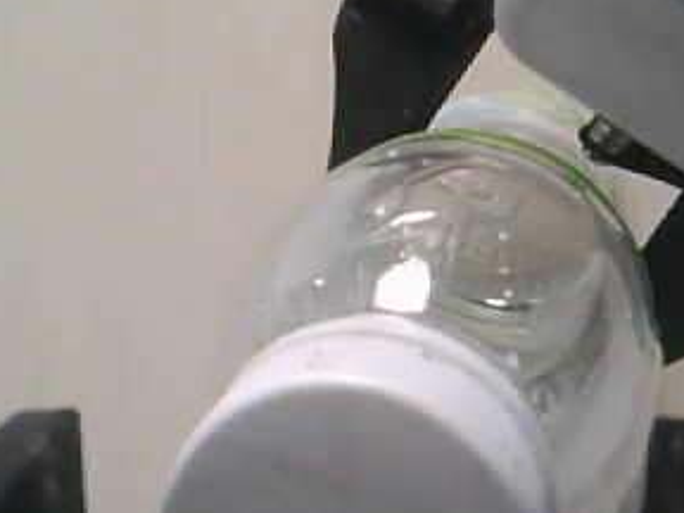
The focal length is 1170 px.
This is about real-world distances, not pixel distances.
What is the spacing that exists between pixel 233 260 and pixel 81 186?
63 mm

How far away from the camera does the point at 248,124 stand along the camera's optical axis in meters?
0.38

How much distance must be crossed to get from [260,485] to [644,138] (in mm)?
72

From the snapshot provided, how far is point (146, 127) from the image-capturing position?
390 millimetres

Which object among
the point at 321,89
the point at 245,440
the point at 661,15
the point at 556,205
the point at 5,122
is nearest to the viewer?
the point at 245,440

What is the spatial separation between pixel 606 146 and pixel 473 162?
26 millimetres

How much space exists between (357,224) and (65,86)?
0.26 m

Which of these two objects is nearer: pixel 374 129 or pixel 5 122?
pixel 374 129

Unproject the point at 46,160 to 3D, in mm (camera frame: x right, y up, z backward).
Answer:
(-100, 33, -397)

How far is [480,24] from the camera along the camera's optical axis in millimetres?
225

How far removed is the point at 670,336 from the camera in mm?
225

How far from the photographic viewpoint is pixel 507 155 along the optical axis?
176 millimetres

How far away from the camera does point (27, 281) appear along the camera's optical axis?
0.38 metres

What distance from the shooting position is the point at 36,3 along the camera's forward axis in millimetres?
418

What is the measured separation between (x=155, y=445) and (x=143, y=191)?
0.08 m

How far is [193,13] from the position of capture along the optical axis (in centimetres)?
39.9

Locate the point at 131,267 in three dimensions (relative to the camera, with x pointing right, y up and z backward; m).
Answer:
(-0.067, -0.003, -0.375)

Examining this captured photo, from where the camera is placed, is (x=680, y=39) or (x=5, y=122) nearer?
(x=680, y=39)

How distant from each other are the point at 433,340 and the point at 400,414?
0.040ft

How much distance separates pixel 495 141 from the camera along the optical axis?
18.0 cm

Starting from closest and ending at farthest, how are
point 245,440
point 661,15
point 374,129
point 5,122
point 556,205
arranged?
point 245,440 < point 661,15 < point 556,205 < point 374,129 < point 5,122

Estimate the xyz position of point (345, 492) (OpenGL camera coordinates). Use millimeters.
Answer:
(0, -23, -114)

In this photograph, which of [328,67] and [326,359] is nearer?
[326,359]
